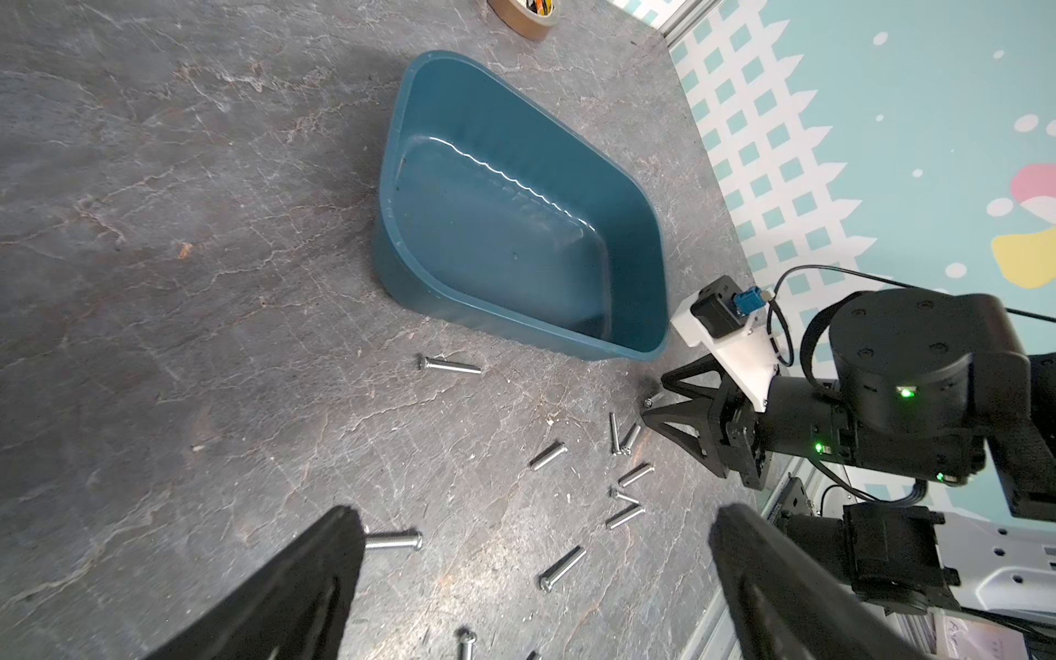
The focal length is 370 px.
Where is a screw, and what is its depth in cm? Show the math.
Location: (427, 363)
Endpoints: (418, 362), (475, 366)
Apparent span = √((475 - 418)² + (366 - 362)²) = 57 px
Physical span ≈ 3.9 cm
Distance = focal length × physical span / apparent span = 370 × 3.9 / 57 = 25.3 cm
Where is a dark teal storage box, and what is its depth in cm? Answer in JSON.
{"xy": [518, 230], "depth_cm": 31.5}
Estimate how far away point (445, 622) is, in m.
0.206
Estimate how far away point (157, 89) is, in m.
0.188
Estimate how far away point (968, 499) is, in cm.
54.5
